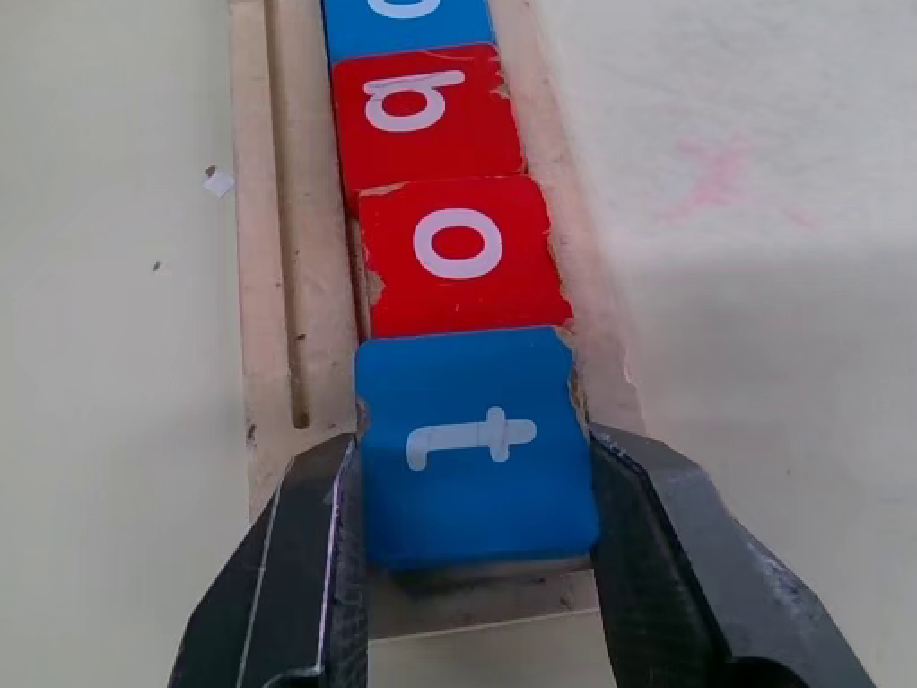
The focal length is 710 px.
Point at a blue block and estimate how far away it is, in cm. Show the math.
Pixel: (490, 489)
Endpoints: (466, 334), (485, 562)
Size in the image = √((485 - 466)² + (562 - 334)²) = 229 px
Physical size ≈ 3.1 cm
Distance = focal length × physical size / size in the image = 710 × 3.1 / 229 = 9.6 cm
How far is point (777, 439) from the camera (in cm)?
10.5
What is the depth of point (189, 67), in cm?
13.7
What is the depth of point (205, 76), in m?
0.136
